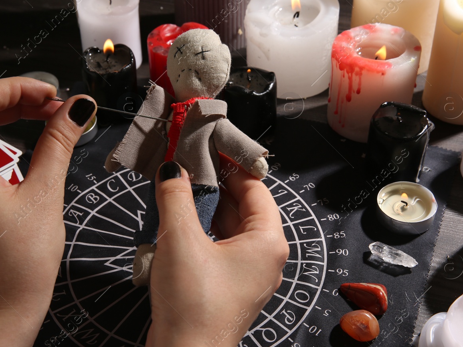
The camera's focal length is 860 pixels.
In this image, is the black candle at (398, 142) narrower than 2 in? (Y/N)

Y

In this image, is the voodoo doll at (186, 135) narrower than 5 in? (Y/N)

Y

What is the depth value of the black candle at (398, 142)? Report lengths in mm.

Approximately 538 mm.

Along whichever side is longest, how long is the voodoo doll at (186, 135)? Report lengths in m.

About 0.144 m.

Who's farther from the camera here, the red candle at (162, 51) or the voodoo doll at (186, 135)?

The farther one is the red candle.

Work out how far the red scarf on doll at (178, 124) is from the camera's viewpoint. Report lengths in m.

0.479 m or so.

